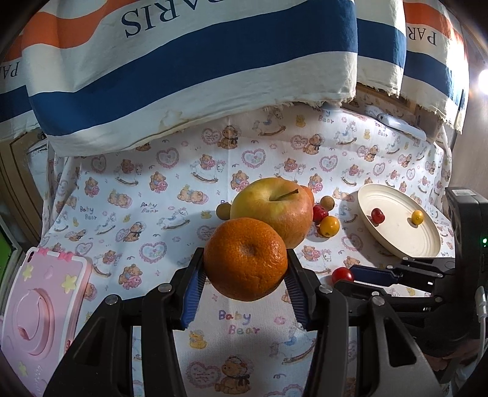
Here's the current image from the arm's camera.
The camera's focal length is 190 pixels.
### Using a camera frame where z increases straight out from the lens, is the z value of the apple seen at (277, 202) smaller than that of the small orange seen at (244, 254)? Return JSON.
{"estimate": "no"}

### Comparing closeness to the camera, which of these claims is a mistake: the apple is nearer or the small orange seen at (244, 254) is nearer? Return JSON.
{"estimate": "the apple is nearer"}

